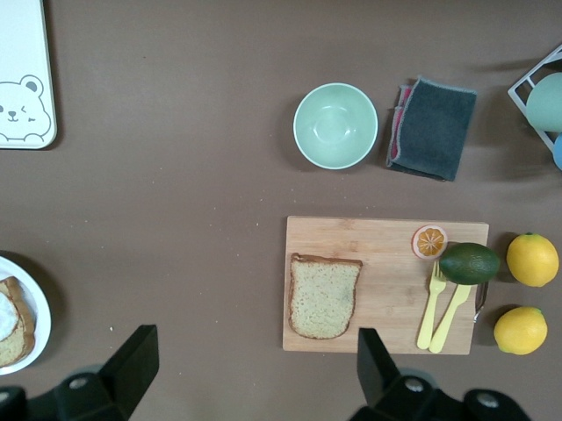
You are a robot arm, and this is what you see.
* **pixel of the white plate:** [39, 320]
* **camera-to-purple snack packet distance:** purple snack packet not found
